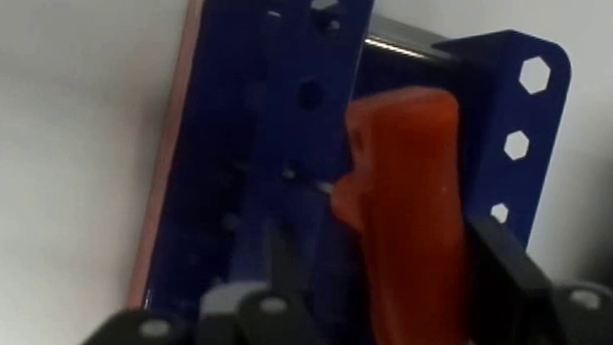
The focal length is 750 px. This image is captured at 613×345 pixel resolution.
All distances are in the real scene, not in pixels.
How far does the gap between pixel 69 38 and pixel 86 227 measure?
71 mm

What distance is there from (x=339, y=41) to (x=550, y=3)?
158 millimetres

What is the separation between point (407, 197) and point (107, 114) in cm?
16.8

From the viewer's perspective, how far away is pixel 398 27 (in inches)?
12.65

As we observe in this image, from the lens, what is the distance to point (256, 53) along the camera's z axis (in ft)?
0.773

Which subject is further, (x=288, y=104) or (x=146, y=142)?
(x=146, y=142)

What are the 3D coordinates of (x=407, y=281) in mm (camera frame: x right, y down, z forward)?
(21, 23, 154)

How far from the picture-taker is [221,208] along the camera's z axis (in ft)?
0.773

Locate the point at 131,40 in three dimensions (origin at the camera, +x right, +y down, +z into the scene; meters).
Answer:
(-0.066, -0.050, 0.290)

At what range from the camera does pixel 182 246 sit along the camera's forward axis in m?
0.235

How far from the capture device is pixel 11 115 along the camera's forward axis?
0.277 meters

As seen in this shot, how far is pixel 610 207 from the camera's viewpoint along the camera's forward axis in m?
0.352

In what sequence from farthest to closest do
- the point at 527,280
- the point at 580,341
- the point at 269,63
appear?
the point at 269,63 → the point at 527,280 → the point at 580,341

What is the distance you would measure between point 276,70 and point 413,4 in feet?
0.402

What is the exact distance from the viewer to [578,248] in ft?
1.138

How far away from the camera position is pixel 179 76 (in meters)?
0.269

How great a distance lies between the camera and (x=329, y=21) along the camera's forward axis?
22.5 centimetres

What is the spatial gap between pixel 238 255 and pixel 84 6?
0.404 ft

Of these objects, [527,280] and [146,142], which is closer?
[527,280]

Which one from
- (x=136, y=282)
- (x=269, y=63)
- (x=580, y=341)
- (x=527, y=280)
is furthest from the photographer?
(x=136, y=282)

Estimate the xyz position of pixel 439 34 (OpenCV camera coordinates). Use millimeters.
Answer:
(55, -57, 326)

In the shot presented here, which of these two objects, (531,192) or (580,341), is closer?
(580,341)

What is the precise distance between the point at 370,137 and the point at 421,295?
0.034 metres
